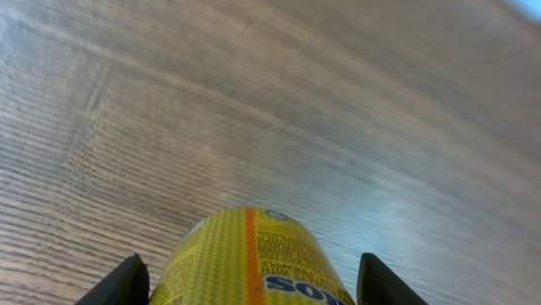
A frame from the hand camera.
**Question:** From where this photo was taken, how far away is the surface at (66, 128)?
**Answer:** 13.9 cm

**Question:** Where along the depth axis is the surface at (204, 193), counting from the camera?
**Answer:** 16.2 cm

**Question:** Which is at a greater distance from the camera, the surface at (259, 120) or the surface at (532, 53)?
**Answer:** The surface at (532, 53)

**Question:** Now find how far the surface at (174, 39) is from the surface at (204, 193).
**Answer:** 6.6 cm

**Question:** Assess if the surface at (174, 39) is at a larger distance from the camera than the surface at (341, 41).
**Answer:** No

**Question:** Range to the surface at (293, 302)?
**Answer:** 7.8 cm

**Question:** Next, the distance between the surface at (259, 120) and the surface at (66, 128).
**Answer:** 7.9 cm

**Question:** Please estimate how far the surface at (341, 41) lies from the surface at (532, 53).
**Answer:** 12.5 cm

